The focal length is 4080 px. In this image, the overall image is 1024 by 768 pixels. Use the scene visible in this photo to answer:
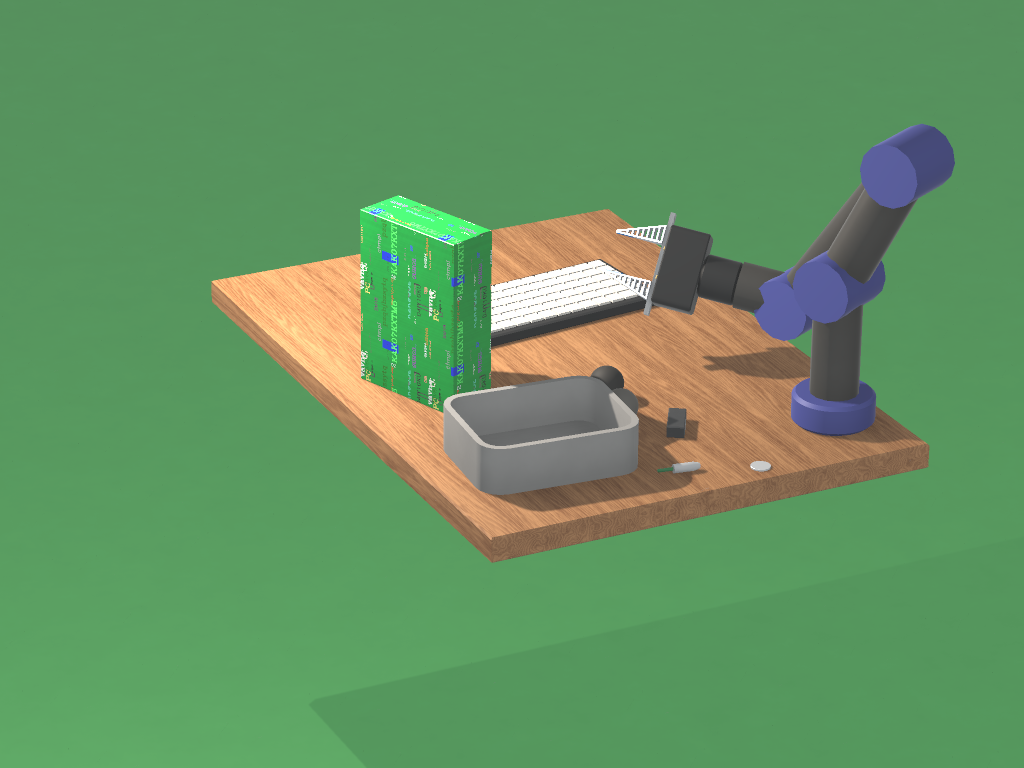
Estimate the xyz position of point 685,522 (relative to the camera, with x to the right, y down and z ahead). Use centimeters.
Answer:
(24.9, 19.9, 587.0)

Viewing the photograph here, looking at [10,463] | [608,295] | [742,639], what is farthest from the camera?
[10,463]

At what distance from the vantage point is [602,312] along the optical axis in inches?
189.60

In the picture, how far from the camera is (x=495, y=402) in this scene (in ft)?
14.797

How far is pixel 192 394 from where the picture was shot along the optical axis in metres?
6.251

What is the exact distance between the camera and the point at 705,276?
4.647 metres

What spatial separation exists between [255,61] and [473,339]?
3.118 metres

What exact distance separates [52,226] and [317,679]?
164.8cm

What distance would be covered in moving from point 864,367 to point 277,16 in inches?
74.42

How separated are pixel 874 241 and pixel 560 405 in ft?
1.311

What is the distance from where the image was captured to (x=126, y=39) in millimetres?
7695

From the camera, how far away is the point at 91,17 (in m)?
7.805

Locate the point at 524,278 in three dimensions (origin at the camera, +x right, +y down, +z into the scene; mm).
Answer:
(15, -126, 4887)

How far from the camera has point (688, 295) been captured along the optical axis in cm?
464.8

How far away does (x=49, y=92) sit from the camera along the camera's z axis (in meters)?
7.434

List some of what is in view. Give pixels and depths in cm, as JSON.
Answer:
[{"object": "box", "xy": [424, 301], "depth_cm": 454.5}, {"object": "plug", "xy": [682, 467], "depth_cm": 444.1}]

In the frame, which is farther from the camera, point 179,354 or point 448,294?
point 179,354

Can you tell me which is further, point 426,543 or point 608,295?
point 426,543
